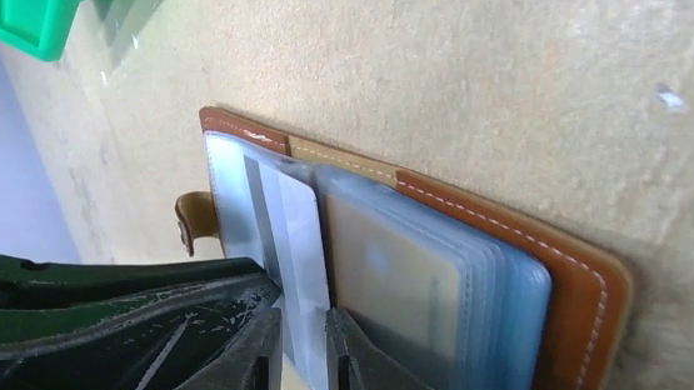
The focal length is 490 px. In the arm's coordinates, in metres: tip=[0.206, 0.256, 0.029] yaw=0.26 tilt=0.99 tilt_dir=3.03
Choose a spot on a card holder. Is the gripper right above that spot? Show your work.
Card holder: at (590, 280)
Going straight down, the gripper lands at: (326, 307)
Gap right in the image ~ 0.067 m
Gap up in the image ~ 0.046 m
Image right, in the arm's axes = (cos(yaw), sin(yaw)) = (cos(0.26), sin(0.26)) = (0.966, 0.257)
Image up, in the arm's axes = (-sin(yaw), cos(yaw)) = (-0.257, 0.966)
Move = gap right * image right + gap up * image up = 0.067 * (0.966, 0.257) + 0.046 * (-0.257, 0.966) = (0.053, 0.062) m
Goal = tip + move = (0.206, 0.256) + (0.053, 0.062) = (0.259, 0.318) m
Distance to move = sqrt(0.053**2 + 0.062**2) = 0.082 m
Lined up (within 0.02 m)? 0.082 >= 0.02, so no
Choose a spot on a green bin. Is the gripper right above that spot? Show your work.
Green bin: at (20, 1)
Going straight down, the gripper lands at: (326, 307)
Gap right in the image ~ -0.166 m
Gap up in the image ~ 0.075 m
Image right, in the arm's axes = (cos(yaw), sin(yaw)) = (cos(0.26), sin(0.26)) = (0.966, 0.257)
Image up, in the arm's axes = (-sin(yaw), cos(yaw)) = (-0.257, 0.966)
Move = gap right * image right + gap up * image up = -0.166 * (0.966, 0.257) + 0.075 * (-0.257, 0.966) = (-0.180, 0.030) m
Goal = tip + move = (0.206, 0.256) + (-0.180, 0.030) = (0.026, 0.286) m
Distance to move = sqrt((-0.180)**2 + 0.030**2) = 0.182 m
Lined up (within 0.02 m)? 0.182 >= 0.02, so no
